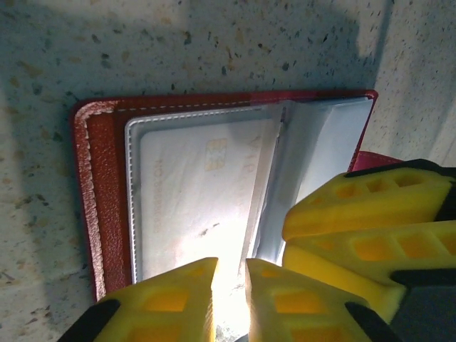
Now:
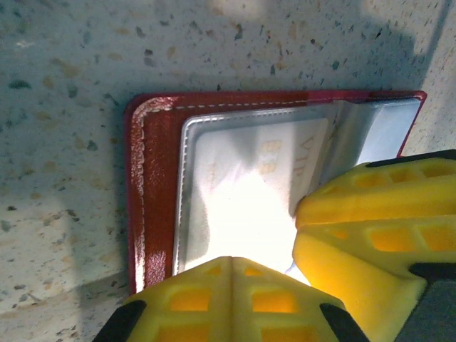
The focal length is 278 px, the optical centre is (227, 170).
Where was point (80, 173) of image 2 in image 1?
[48, 161]
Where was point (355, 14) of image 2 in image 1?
[299, 21]
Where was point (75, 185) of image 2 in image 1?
[44, 172]
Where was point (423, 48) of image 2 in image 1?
[372, 51]
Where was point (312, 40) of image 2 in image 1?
[259, 45]
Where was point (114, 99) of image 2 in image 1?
[75, 96]
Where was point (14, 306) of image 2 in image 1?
out of view
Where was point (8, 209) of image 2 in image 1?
out of view
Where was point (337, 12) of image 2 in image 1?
[281, 20]
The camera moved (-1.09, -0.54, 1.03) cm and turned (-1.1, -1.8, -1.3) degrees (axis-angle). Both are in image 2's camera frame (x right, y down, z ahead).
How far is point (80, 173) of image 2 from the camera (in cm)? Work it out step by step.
Same point in image 1: (48, 161)
Lens distortion: small
Corrected for the turn = (48, 161) rotated by (1.1, 1.8, 1.3) degrees = (60, 152)
Parallax in y = 152 - 173 = -21 px
Pixels from centre = 152 - 170 = -18 px
Depth = (focal length × move down - pixels from centre × move ahead) / parallax = (278 × (-0.54) - (-18) × 1.03) / (-21) = (-150.12 - (-18.54)) / (-21) = -131.58 / (-21) = 6.3 cm
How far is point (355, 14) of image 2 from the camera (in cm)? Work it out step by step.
Same point in image 1: (299, 21)
Lens distortion: small
Corrected for the turn = (299, 21) rotated by (1.1, 1.8, 1.3) degrees = (313, 14)
Parallax in x = 313 - 355 = -42 px
Pixels from centre = 313 - 227 = 86 px
Depth = (focal length × move right - pixels from centre × move ahead) / parallax = (278 × (-1.09) - 86 × 1.03) / (-42) = (-303.02 - 88.58) / (-42) = -391.6 / (-42) = 9.3 cm
